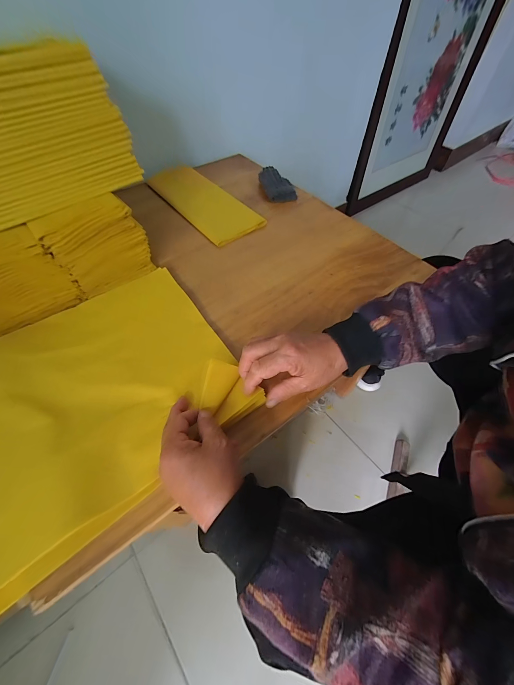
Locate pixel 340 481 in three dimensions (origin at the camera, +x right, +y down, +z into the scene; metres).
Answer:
(0.223, 0.371, 0.702)

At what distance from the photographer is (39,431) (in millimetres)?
292

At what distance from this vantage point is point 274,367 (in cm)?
28.1

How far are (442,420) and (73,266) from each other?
35.31 inches

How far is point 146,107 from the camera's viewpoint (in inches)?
26.14

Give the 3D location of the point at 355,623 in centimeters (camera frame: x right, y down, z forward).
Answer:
(6.6, 18.8, 17.6)

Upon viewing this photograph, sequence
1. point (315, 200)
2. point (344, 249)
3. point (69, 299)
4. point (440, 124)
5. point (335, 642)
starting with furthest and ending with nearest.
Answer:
point (440, 124), point (315, 200), point (344, 249), point (69, 299), point (335, 642)

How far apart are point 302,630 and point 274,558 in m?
0.044

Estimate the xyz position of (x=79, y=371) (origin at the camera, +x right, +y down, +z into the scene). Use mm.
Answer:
(-226, 37, 333)

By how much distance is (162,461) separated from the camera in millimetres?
236

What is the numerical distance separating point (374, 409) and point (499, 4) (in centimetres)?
179.3

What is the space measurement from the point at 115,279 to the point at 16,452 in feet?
0.893

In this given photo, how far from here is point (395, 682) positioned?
0.559 ft

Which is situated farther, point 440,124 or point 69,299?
point 440,124

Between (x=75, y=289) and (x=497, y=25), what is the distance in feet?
6.807

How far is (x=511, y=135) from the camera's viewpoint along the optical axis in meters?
1.702

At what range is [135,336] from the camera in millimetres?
363

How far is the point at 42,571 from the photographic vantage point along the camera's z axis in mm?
235

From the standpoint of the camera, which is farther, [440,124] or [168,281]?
[440,124]

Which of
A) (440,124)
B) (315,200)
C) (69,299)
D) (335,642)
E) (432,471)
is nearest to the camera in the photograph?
(335,642)

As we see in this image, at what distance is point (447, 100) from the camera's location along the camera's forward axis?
1262 millimetres

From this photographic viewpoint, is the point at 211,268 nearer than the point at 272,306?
No

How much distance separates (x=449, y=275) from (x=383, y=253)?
0.215m
